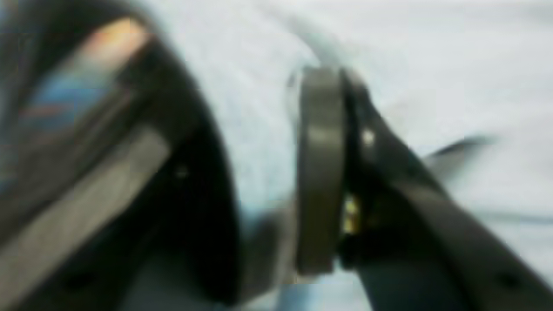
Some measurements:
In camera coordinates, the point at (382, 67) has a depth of 19 centimetres.
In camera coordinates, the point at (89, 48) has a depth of 18 centimetres.
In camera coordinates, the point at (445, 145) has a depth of 18 centimetres.
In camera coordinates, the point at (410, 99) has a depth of 19 centimetres.
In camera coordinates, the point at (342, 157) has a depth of 10 centimetres.
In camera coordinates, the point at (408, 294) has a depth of 8 centimetres.
